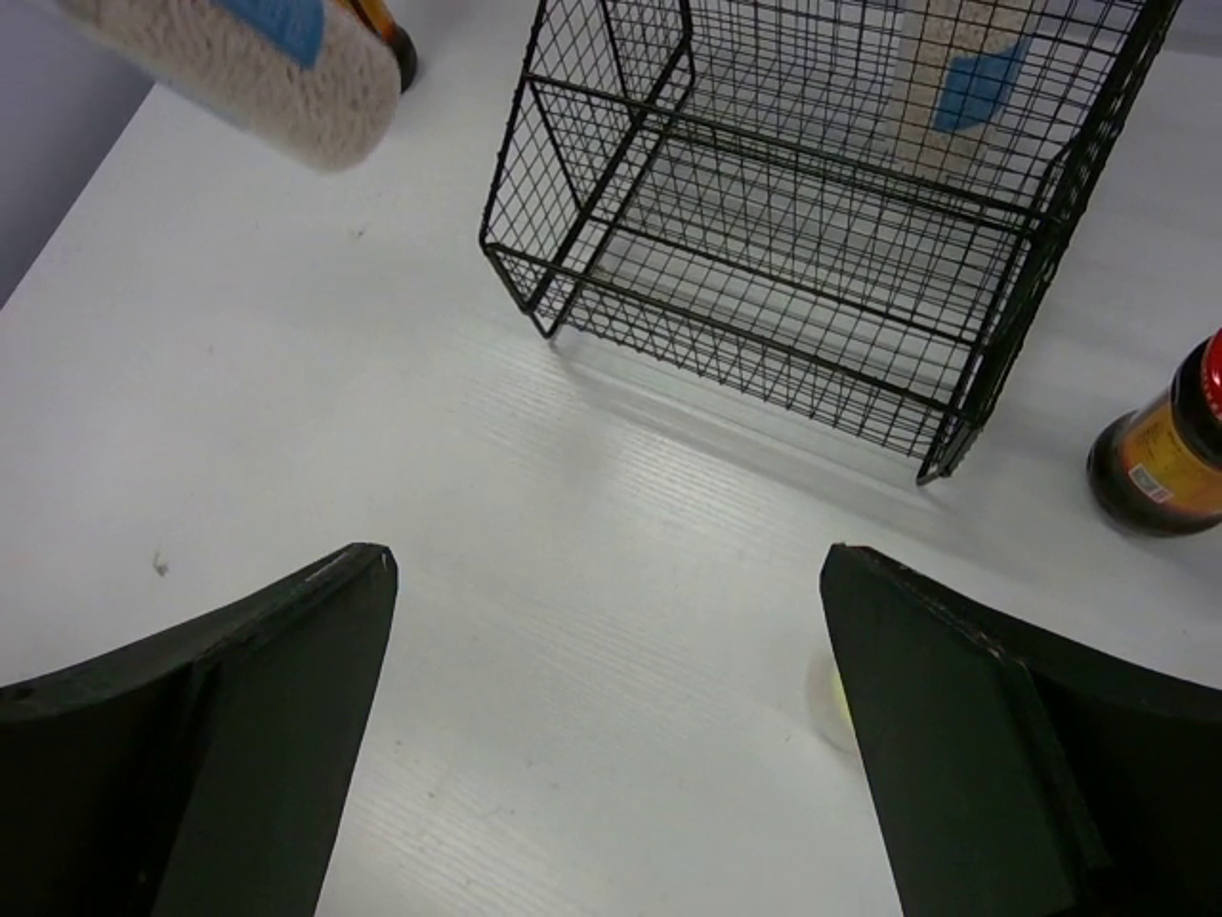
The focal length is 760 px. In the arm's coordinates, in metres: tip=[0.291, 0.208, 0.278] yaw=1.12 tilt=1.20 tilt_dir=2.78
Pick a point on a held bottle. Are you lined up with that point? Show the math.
Held bottle: pixel (249, 58)
Going straight down, the gripper lands at: (722, 663)
Error right in the picture ~ -0.118 m
Error up in the picture ~ 0.168 m
Picture right, in the arm's axes = (cos(yaw), sin(yaw)) = (cos(1.12), sin(1.12)) = (0.436, 0.900)
Picture up, in the arm's axes = (-sin(yaw), cos(yaw)) = (-0.900, 0.436)
Move = error right * picture right + error up * picture up = -0.118 * (0.436, 0.900) + 0.168 * (-0.900, 0.436) = (-0.203, -0.033) m
New position = tip + move = (0.291, 0.208) + (-0.203, -0.033) = (0.088, 0.175) m
Distance to move = sqrt((-0.203)**2 + (-0.033)**2) = 0.206 m
Lined up (within 0.02 m)? 0.206 >= 0.02, so no
